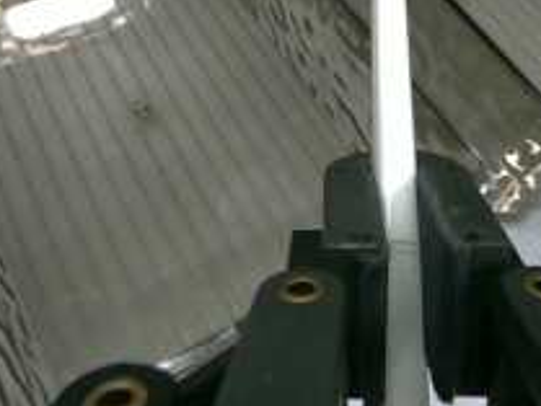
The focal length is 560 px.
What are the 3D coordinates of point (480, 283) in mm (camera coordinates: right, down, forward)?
(29, 11, 75)

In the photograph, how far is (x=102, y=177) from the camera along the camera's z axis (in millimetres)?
254

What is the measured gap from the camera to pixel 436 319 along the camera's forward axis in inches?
3.25

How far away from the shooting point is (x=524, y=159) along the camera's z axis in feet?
0.66

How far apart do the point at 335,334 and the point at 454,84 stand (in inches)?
7.18

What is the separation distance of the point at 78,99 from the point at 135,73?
1.13 inches

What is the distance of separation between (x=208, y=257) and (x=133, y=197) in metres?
0.04

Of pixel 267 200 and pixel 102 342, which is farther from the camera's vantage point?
pixel 267 200

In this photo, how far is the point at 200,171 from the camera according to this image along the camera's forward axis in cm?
25.4

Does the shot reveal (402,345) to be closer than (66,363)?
Yes

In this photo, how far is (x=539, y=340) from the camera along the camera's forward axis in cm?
5.9

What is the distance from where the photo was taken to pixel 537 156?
0.19 meters

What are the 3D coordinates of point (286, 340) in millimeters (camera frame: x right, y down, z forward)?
(2, 15, 64)

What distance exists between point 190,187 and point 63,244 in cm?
5.5

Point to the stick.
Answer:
(392, 84)

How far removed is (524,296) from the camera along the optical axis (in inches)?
2.63

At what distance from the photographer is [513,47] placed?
284 mm

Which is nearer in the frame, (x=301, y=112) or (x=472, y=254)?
(x=472, y=254)
